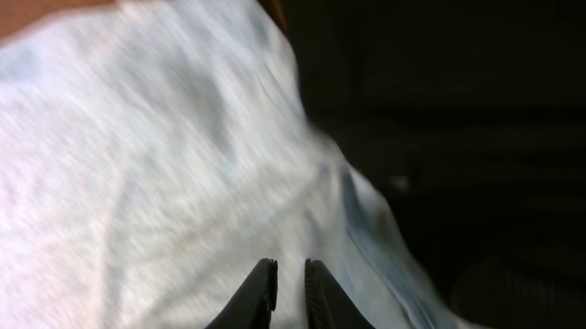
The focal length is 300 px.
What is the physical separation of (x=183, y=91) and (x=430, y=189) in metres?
0.114

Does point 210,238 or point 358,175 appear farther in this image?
point 210,238

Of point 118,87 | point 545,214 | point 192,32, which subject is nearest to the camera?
point 545,214

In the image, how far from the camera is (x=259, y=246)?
0.128m

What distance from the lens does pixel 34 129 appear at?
0.561ft

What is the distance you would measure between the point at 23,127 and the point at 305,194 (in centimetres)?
17.6

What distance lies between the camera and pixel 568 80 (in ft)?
0.299

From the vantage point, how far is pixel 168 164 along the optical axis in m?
0.143

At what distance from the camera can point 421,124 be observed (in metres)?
0.100

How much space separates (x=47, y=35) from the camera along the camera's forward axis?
0.523 feet

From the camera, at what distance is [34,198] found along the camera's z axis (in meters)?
0.170

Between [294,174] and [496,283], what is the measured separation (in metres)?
0.079

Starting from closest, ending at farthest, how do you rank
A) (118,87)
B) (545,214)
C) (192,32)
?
1. (545,214)
2. (192,32)
3. (118,87)

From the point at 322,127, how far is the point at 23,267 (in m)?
0.193

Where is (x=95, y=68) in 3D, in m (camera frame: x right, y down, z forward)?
(-0.101, -0.049, 0.149)

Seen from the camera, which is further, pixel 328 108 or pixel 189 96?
pixel 189 96

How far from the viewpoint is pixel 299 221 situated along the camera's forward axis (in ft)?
0.398

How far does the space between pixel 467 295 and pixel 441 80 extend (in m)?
0.072

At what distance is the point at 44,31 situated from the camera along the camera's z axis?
0.528 feet

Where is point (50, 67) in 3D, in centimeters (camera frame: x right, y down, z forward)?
(-13.7, -5.5, 16.5)

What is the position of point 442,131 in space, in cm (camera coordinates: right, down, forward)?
(4.9, -1.1, 9.8)

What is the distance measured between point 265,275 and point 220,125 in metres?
0.078
